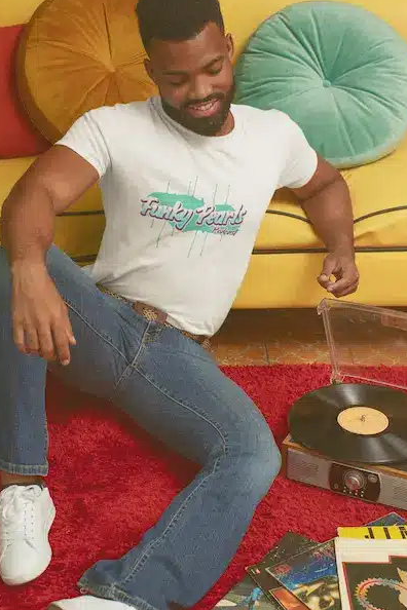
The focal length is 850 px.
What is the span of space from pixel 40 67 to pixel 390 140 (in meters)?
0.94

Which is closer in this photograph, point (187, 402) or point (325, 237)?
point (187, 402)

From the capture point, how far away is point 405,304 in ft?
7.08

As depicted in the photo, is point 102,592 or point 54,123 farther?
point 54,123

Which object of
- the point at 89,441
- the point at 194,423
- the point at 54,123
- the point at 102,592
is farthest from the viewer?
the point at 54,123

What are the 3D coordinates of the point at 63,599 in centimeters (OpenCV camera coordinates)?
(-23, 49, 139)

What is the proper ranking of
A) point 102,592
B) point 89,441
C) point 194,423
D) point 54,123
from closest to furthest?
point 102,592 → point 194,423 → point 89,441 → point 54,123

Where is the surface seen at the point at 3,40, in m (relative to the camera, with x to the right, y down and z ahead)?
(-0.56, -0.74, 2.36)

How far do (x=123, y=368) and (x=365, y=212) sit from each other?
2.47ft

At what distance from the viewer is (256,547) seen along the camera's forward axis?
1.55 m

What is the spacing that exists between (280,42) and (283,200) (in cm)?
58

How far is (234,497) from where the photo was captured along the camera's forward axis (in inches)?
57.0

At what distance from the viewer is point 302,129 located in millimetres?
2194

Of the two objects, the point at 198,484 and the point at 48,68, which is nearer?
the point at 198,484

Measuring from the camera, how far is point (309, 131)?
2.18m

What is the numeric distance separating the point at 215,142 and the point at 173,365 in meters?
0.45

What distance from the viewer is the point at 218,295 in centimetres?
174

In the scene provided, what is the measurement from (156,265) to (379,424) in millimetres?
543

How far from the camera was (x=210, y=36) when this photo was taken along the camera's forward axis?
159 cm

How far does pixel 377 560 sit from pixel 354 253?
728 millimetres

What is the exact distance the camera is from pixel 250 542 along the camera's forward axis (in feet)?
5.13

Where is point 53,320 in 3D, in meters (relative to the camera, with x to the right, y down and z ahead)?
(-0.25, 0.03, 1.40)

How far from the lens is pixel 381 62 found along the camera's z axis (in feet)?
7.67
